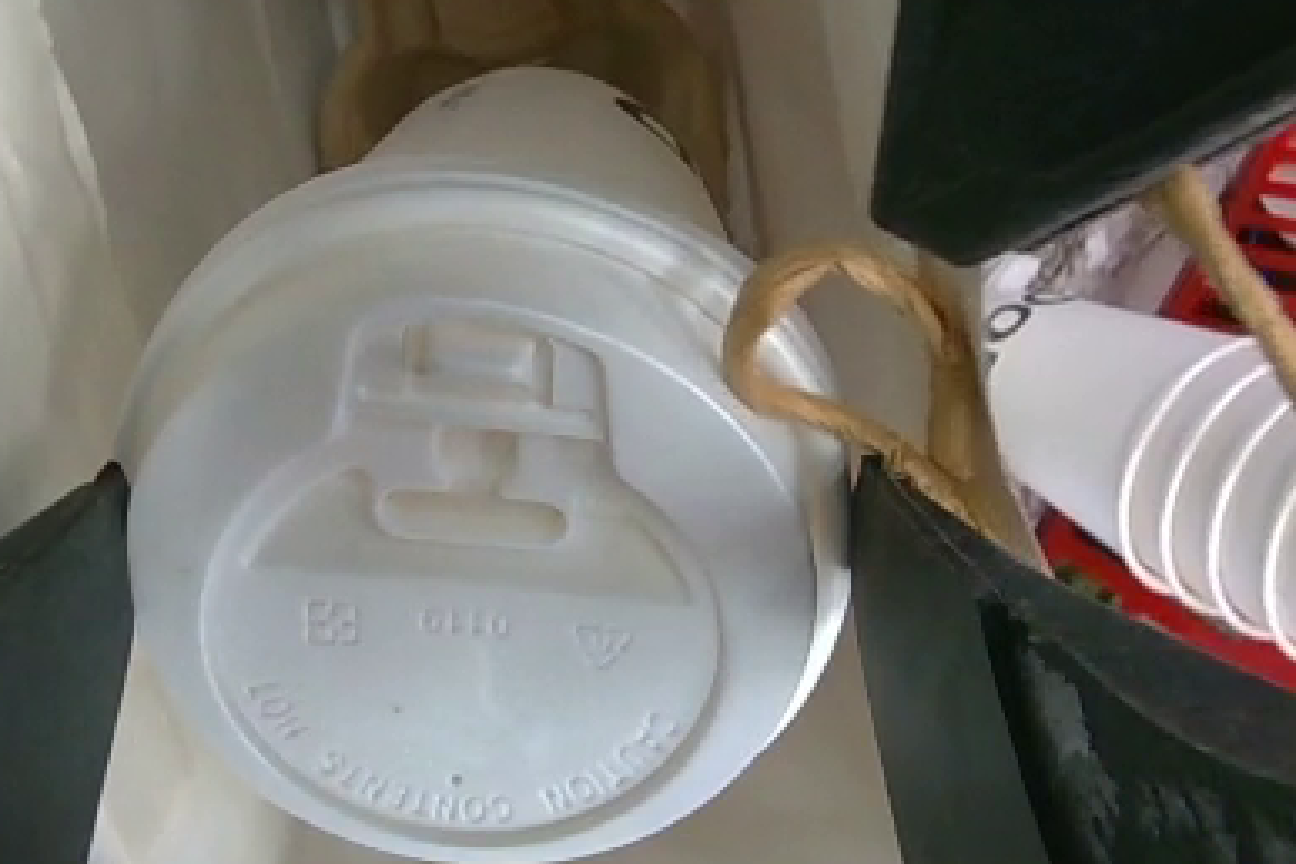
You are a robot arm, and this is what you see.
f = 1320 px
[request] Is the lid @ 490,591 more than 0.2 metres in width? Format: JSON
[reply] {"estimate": false}
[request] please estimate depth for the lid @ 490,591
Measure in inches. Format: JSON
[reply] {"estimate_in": 5.7}
